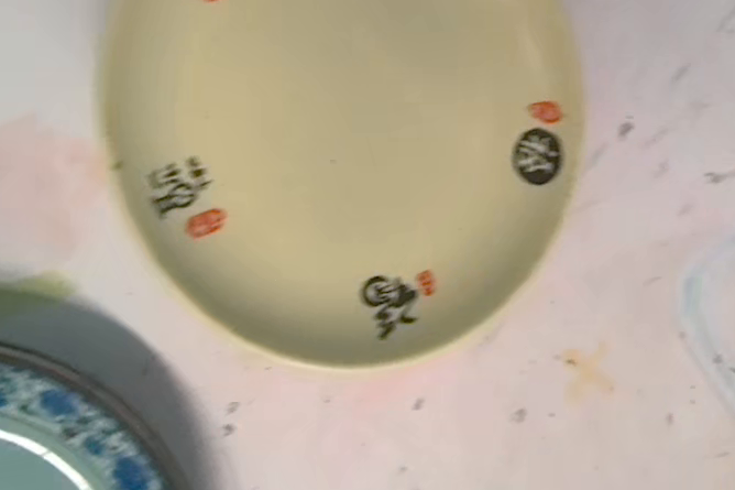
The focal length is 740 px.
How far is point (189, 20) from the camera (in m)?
0.23
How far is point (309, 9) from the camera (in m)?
0.24
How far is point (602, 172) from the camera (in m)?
0.28
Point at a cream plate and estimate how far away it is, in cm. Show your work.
Position in the image: (340, 121)
Opposite edges: (108, 153), (576, 53)
Size in pixels = √((576 - 108)² + (153 - 53)²) = 479 px
Real size ≈ 15.5 cm
Distance = focal length × real size / size in pixels = 740 × 15.5 / 479 = 23.9 cm
